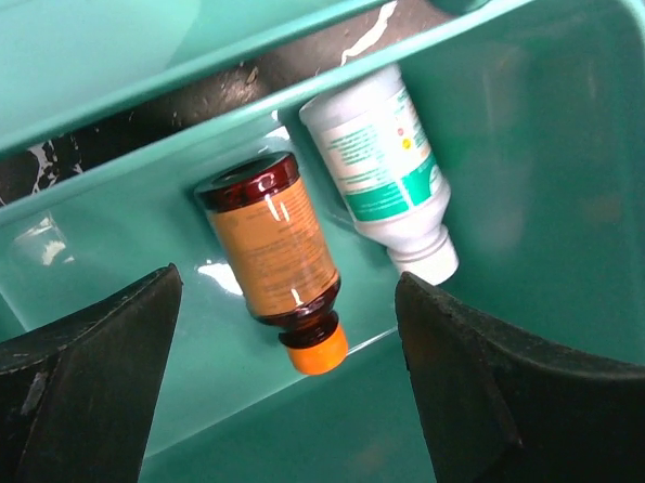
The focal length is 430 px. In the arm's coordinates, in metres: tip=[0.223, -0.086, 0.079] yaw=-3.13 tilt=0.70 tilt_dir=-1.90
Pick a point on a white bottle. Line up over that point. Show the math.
White bottle: at (364, 126)
Going straight down, the gripper lands at: (272, 263)
Error right in the picture ≈ 0.036 m
Error up in the picture ≈ 0.054 m
Picture right, in the arm's axes = (cos(yaw), sin(yaw)) = (cos(-3.13), sin(-3.13)) = (-1.000, -0.012)
Picture up, in the arm's axes = (-sin(yaw), cos(yaw)) = (0.012, -1.000)
Move = error right × picture right + error up × picture up = 0.036 × (-1.000, -0.012) + 0.054 × (0.012, -1.000) = (-0.035, -0.054) m
Target = tip + move = (0.223, -0.086) + (-0.035, -0.054) = (0.188, -0.140) m
Length of the move = √((-0.035)² + (-0.054)²) = 0.064 m
Already lined up (within 0.02 m)? 0.064 ≥ 0.02, so no
